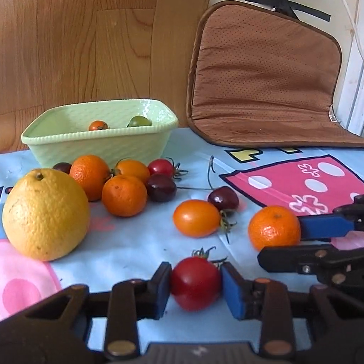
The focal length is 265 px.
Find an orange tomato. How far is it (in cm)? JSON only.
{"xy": [196, 218], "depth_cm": 18.9}
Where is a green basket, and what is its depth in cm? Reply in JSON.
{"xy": [100, 134], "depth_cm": 22.7}
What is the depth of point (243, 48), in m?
0.399
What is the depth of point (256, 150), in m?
0.357
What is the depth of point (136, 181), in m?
0.210
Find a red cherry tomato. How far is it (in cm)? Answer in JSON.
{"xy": [195, 282], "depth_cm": 13.3}
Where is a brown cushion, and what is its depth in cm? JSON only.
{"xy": [264, 77], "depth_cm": 45.0}
